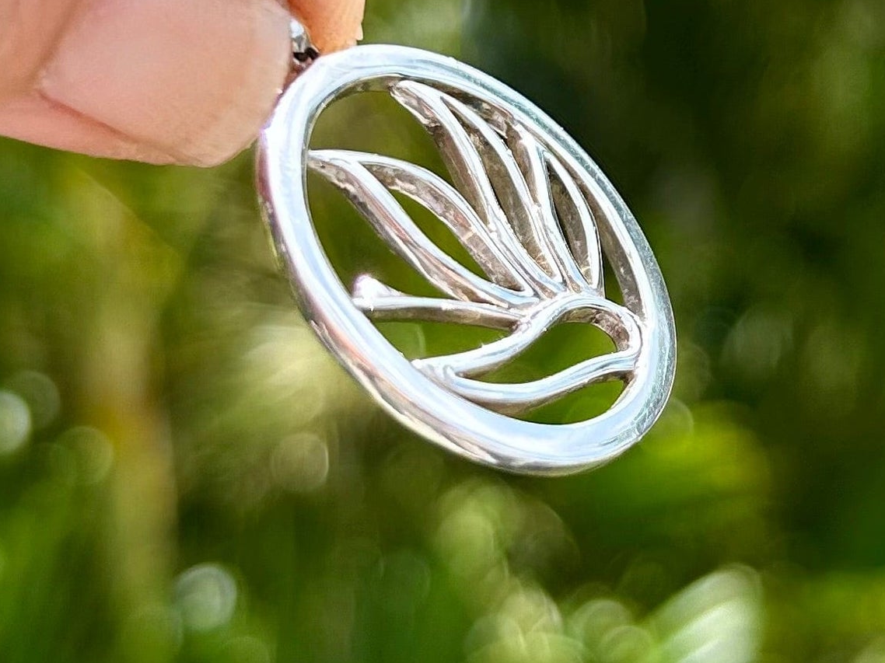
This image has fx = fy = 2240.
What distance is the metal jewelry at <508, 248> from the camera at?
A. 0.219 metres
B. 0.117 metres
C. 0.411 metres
B.
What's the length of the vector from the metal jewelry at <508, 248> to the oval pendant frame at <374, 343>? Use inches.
0.5 inches.
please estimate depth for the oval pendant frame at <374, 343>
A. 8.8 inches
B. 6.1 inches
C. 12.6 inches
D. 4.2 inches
D.
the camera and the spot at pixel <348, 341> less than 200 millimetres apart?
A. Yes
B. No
A.
